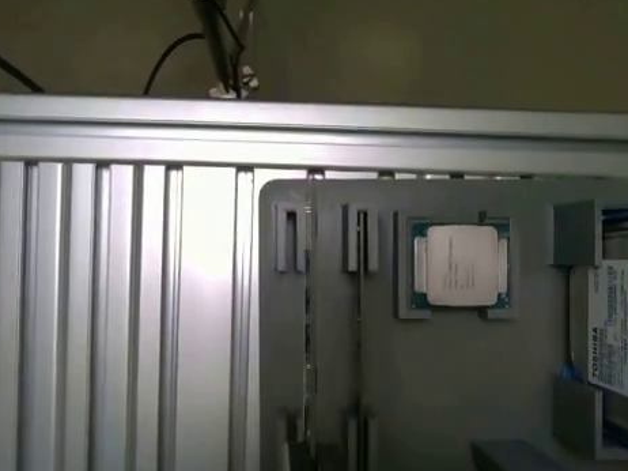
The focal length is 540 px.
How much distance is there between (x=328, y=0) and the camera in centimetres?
121.8

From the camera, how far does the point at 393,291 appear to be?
11.55 inches

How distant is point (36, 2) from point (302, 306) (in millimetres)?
1193

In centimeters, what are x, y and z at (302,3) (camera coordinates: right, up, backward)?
(-2.7, 51.5, -121.1)

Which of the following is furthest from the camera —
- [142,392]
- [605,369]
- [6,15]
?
[6,15]

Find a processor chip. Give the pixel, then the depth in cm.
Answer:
(460, 263), 28.5 cm

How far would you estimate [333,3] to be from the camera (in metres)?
1.218

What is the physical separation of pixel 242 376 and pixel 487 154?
0.611 ft

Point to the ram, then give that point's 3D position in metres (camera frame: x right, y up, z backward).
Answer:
[309,334], at (-0.003, -0.053, -0.289)

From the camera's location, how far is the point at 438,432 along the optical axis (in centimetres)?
29.3

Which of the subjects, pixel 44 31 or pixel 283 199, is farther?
pixel 44 31

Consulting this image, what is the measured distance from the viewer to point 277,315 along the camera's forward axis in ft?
0.945

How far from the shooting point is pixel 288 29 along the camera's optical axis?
3.939 feet

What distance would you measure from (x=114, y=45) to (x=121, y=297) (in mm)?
1031

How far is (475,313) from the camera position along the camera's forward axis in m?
0.298

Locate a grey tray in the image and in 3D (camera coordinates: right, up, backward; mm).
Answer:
(449,402), at (73, -91, -294)

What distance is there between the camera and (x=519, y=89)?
4.069 feet

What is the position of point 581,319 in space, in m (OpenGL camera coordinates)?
(0.137, -0.043, -0.284)

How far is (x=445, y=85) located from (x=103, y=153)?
1056 mm

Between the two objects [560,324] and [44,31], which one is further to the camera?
[44,31]
